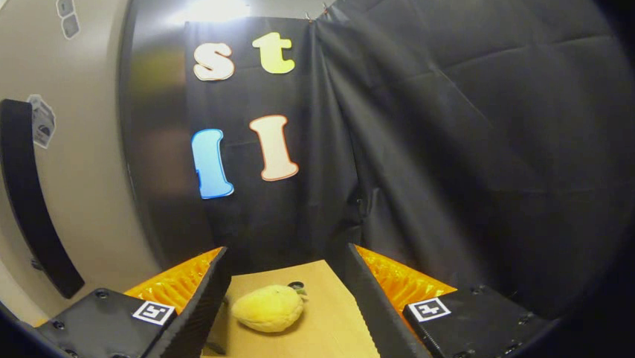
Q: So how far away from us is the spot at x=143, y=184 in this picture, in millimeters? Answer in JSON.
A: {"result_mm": 256}
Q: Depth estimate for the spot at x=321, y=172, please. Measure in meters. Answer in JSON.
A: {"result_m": 1.100}
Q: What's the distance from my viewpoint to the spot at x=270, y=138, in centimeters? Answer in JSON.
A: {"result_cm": 99.2}
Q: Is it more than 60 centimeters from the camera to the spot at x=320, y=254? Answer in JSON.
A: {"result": true}
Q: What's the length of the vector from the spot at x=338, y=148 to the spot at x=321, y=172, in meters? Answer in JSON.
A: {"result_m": 0.148}
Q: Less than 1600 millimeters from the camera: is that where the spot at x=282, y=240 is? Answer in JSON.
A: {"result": true}
